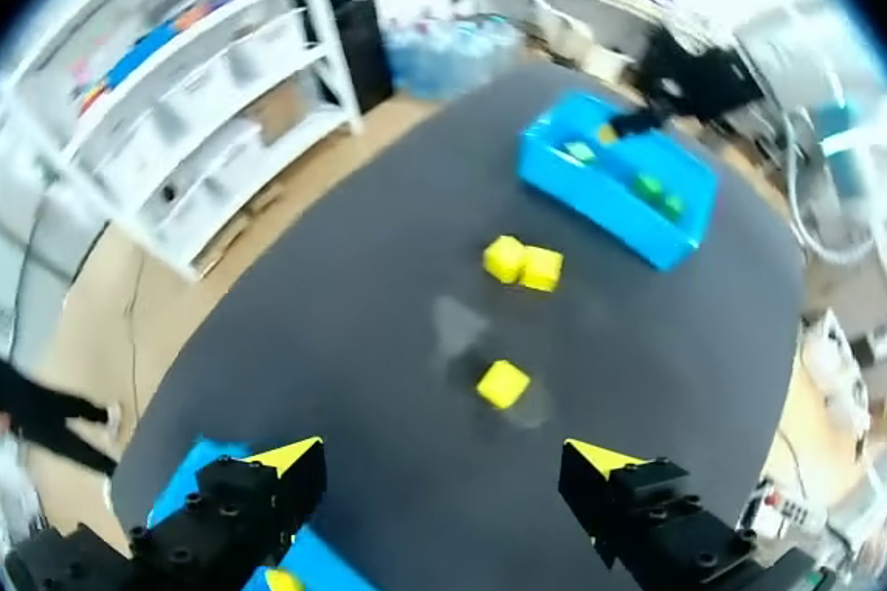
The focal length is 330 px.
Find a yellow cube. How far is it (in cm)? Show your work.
Pixel: (504, 383)
Endpoints: (490, 402), (516, 367)
Apparent size = √((516 − 490)² + (402 − 367)²) = 44 px
Physical size ≈ 3.7 cm
Depth = focal length × physical size ÷ apparent size = 330 × 3.7 ÷ 44 = 27.8 cm
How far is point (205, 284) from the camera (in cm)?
123.6
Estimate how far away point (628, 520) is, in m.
0.06
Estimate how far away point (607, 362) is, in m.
0.30
